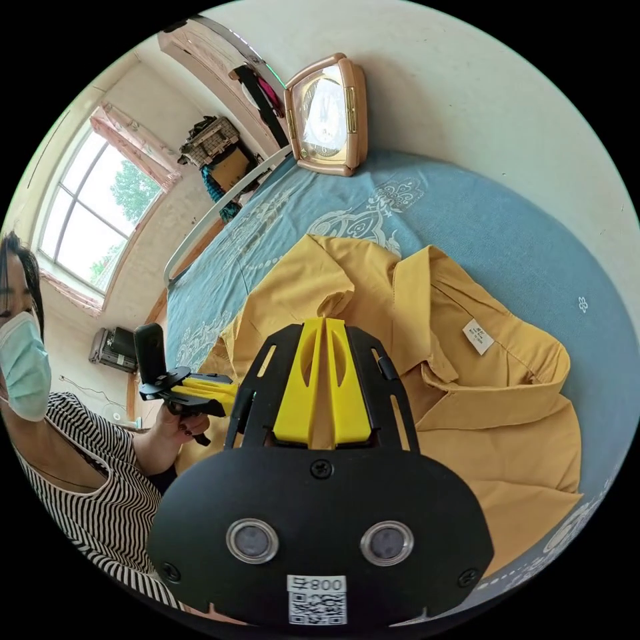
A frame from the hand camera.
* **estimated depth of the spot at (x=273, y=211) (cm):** 64.1
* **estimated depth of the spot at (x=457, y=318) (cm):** 23.9
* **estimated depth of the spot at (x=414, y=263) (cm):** 25.2
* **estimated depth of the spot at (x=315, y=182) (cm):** 59.8
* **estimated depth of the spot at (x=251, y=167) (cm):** 187.2
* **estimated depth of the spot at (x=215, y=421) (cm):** 39.1
